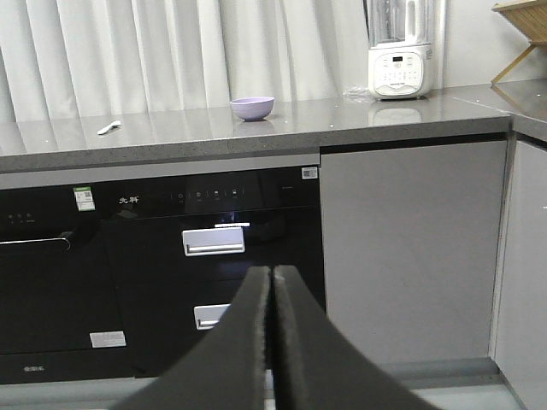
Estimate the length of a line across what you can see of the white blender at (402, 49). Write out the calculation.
Real span ≈ 19.1 cm
Edges: (369, 49), (432, 49)
Apparent span = 432 - 369 = 63 px
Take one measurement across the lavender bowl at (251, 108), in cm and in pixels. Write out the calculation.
Real span ≈ 11.6 cm
Edges: (232, 108), (271, 108)
Apparent span = 271 - 232 = 39 px
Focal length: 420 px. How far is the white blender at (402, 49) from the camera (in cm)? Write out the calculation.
Distance = focal length · real span / apparent span = 420 · 19.1 / 63 = 127.3 cm
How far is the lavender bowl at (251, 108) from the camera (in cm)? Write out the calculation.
Distance = focal length · real span / apparent span = 420 · 11.6 / 39 = 124.9 cm
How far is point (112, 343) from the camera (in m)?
1.261
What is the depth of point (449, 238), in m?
1.130
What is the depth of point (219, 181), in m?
1.095
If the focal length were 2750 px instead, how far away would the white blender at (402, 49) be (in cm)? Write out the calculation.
Distance = focal length · real span / apparent span = 2750 · 19.1 / 63 = 833.7 cm
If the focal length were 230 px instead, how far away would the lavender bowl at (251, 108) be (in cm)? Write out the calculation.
Distance = focal length · real span / apparent span = 230 · 11.6 / 39 = 68.4 cm
